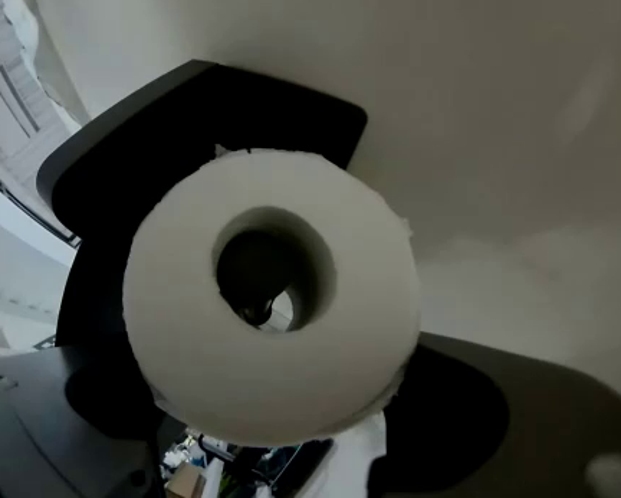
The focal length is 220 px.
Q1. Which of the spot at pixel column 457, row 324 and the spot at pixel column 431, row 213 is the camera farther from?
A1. the spot at pixel column 457, row 324

